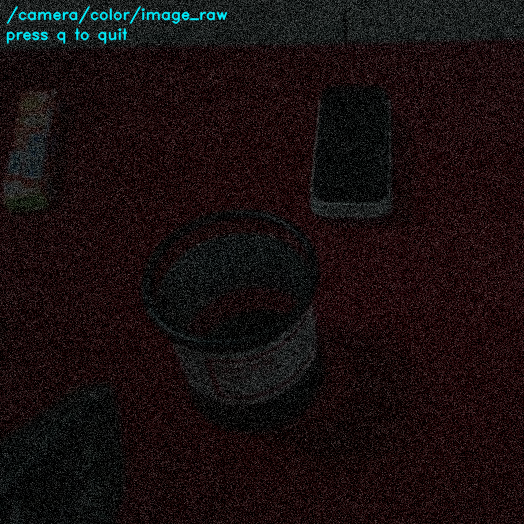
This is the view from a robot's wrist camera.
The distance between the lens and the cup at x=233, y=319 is 44.4 centimeters.
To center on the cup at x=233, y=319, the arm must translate left.
